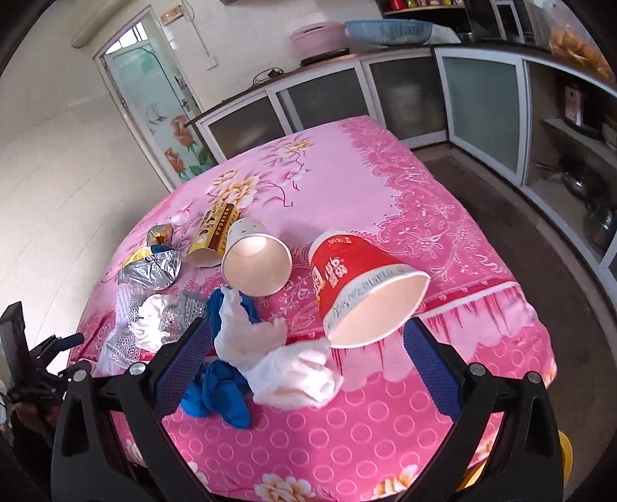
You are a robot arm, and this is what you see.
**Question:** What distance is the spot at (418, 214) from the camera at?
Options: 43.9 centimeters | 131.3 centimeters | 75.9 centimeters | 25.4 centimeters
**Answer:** 25.4 centimeters

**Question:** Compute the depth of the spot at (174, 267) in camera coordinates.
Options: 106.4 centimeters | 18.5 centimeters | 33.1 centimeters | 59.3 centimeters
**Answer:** 33.1 centimeters

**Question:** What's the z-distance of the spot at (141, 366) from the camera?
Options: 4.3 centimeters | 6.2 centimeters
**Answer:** 6.2 centimeters

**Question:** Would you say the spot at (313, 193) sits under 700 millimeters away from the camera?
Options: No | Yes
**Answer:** Yes

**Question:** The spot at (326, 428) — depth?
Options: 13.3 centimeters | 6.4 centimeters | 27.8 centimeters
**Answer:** 13.3 centimeters

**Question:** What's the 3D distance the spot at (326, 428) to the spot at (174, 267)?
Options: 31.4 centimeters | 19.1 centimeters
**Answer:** 31.4 centimeters

